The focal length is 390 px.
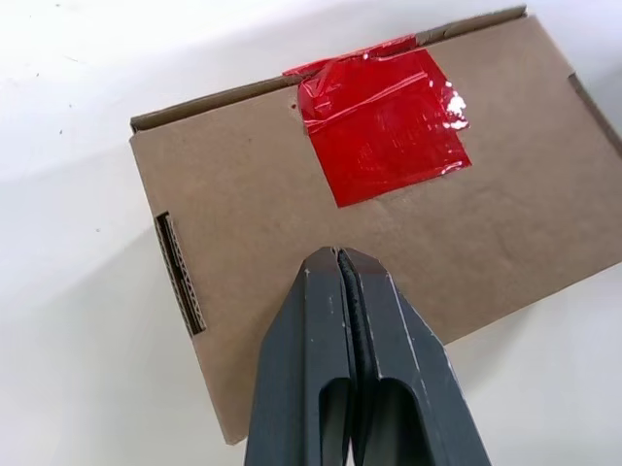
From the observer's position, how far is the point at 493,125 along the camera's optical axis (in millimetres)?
118

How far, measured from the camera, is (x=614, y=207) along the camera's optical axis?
11.1cm

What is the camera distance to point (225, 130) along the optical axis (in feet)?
0.37

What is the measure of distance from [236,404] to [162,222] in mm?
52

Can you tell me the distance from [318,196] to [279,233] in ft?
0.05

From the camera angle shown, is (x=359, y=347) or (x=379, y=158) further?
(x=379, y=158)

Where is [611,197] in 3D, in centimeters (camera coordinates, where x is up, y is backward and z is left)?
(1.1, -11.1, -8.9)

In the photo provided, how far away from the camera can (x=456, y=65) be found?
124mm

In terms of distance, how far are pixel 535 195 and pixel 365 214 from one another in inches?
1.99

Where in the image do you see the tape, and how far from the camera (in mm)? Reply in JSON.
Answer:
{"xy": [383, 125], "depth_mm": 116}

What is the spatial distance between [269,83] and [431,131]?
2.03 inches

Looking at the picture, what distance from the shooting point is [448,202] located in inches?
4.32

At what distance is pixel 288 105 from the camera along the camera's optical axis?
11.6 cm

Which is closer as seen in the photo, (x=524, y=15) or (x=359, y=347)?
(x=359, y=347)

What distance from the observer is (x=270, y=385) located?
5.9 cm

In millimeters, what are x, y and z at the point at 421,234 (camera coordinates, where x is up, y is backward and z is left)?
(0, -106, -31)

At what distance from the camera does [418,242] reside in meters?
0.11
